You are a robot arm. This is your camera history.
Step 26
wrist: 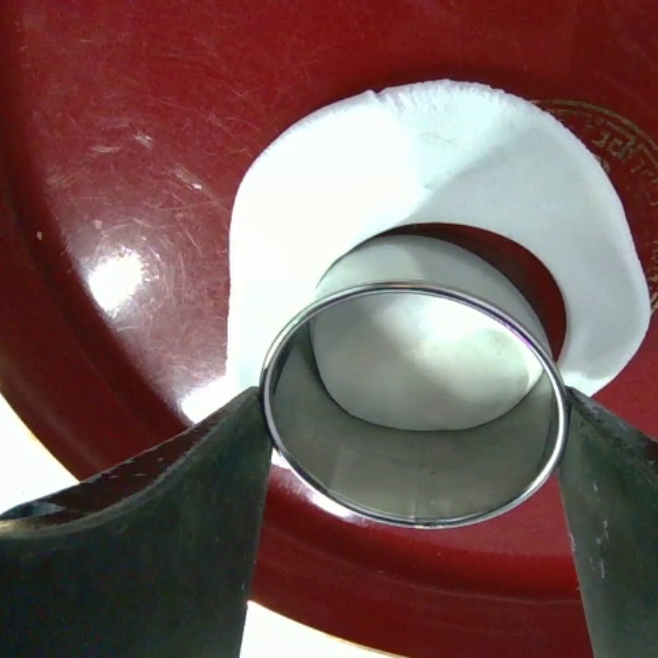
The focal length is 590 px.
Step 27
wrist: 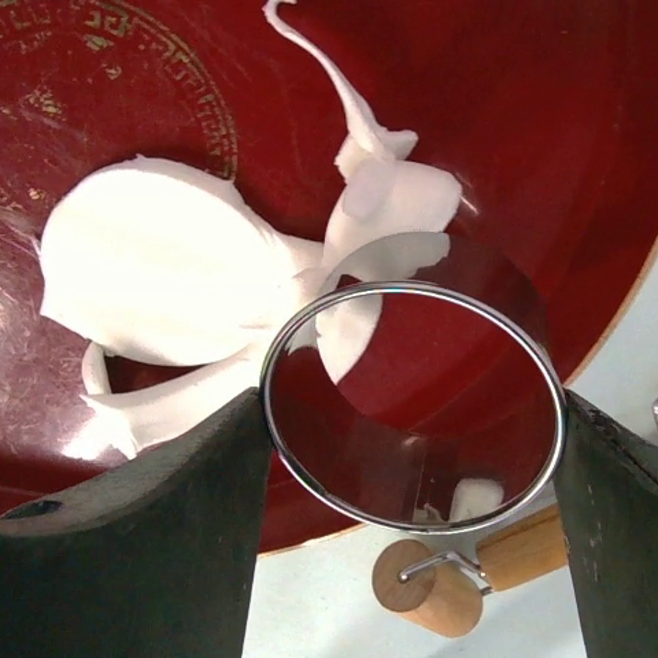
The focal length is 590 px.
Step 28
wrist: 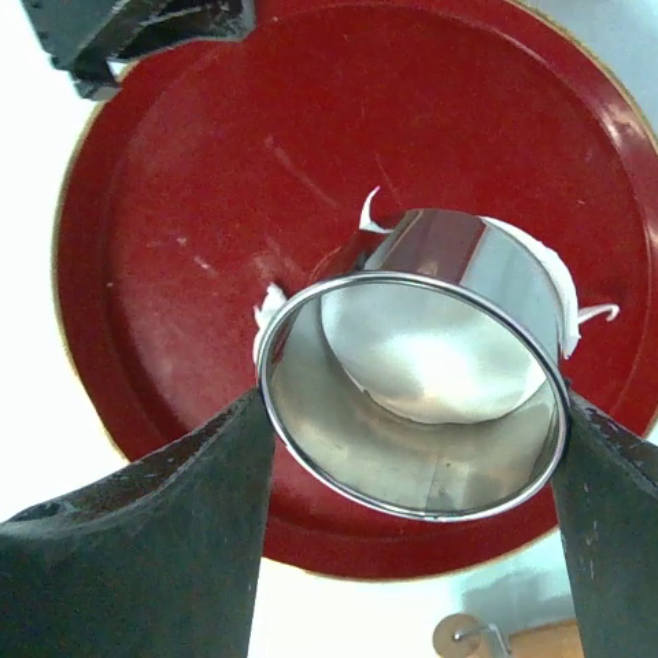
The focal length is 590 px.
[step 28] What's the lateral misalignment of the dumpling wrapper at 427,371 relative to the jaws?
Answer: right: 0.3 cm
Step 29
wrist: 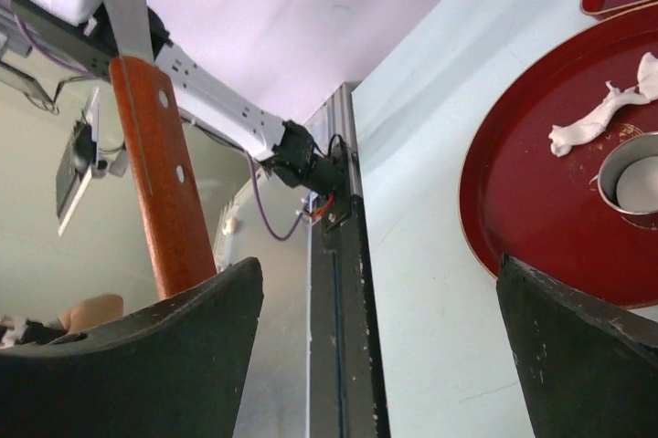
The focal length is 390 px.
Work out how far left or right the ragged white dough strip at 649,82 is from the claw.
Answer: right: 24.3 cm
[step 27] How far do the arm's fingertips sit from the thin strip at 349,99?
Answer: about 7.7 cm
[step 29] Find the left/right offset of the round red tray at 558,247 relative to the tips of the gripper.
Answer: right: 16.3 cm
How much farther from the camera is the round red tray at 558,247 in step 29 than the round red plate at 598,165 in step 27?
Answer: 19.0 cm
